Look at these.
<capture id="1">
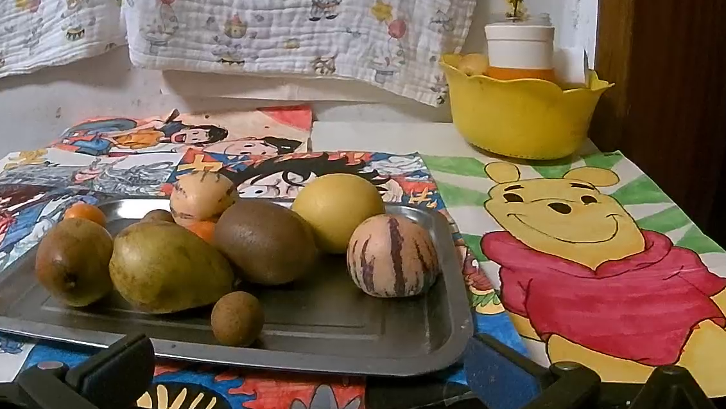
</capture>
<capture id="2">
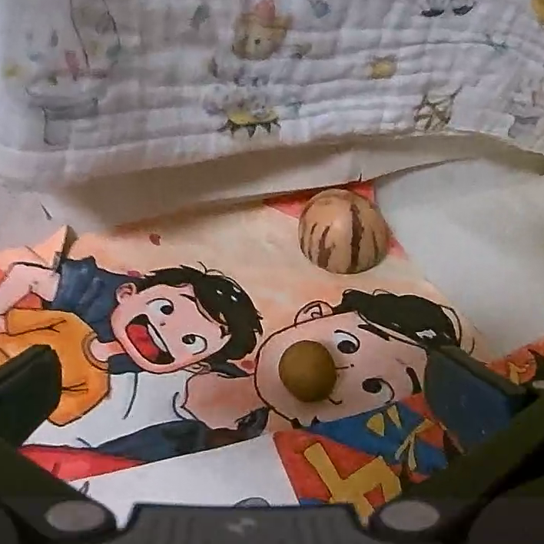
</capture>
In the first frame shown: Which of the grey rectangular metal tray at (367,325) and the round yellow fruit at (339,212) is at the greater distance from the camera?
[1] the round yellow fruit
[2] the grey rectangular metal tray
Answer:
[1] the round yellow fruit
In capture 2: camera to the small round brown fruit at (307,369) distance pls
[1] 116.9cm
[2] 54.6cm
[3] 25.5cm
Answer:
[3] 25.5cm
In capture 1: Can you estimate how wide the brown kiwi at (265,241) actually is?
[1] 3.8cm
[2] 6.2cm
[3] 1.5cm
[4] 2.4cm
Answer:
[2] 6.2cm
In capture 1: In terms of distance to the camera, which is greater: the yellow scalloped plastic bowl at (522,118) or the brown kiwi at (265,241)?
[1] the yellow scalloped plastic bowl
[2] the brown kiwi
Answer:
[1] the yellow scalloped plastic bowl
